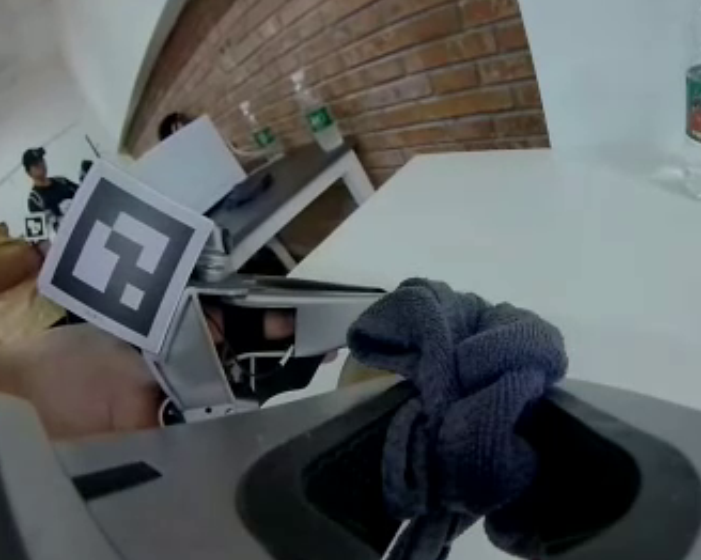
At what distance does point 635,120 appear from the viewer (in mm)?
225

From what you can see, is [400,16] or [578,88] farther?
[400,16]

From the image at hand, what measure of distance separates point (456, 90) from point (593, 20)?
1.229 ft

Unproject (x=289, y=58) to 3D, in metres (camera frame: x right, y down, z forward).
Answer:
(-0.213, -0.602, 0.820)

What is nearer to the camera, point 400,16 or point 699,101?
point 699,101

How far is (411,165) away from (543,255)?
1.031ft

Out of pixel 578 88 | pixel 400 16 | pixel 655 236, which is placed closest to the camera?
pixel 655 236

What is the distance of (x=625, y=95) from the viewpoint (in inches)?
8.50

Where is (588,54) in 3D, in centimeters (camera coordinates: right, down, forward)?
(23.2, -23.1, 21.6)

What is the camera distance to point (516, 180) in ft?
1.086

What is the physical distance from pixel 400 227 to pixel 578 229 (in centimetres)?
21.0

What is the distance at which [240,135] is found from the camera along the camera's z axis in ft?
4.579

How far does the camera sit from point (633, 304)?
0.169 meters

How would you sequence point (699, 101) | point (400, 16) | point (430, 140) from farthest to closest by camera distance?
point (430, 140) → point (400, 16) → point (699, 101)

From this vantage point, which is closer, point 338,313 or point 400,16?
point 338,313

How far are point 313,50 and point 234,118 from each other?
724mm

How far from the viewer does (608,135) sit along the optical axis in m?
0.263

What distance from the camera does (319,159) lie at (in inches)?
34.57

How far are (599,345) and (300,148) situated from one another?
109.3 cm

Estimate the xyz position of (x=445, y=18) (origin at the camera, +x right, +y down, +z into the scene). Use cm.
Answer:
(13.7, -46.2, 44.1)

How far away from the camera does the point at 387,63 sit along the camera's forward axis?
23.81 inches

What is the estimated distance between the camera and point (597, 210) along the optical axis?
0.234 meters

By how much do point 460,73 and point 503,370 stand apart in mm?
610
